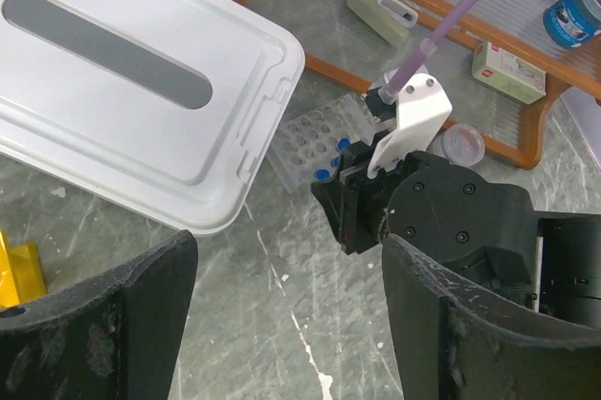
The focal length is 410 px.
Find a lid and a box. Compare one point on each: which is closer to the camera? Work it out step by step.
Lid: pixel (89, 64), depth: about 32.0 cm
Box: pixel (504, 71), depth: about 61.4 cm
Depths: 32.0 < 61.4
Answer: lid
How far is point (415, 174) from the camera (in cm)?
23.2
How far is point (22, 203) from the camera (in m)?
0.416
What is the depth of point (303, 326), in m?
0.470
